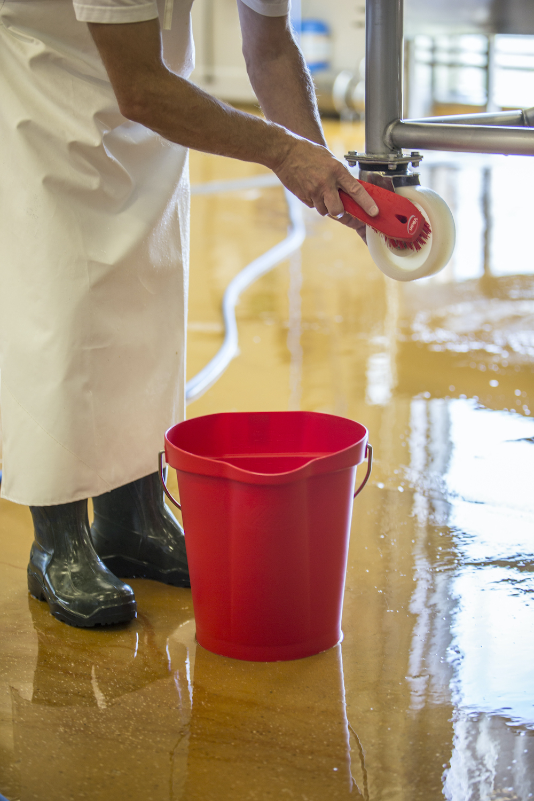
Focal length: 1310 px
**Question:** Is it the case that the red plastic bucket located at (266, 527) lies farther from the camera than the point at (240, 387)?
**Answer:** No

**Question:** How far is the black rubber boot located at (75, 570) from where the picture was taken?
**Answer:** About 2.04 m.

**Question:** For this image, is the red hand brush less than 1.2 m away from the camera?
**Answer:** No

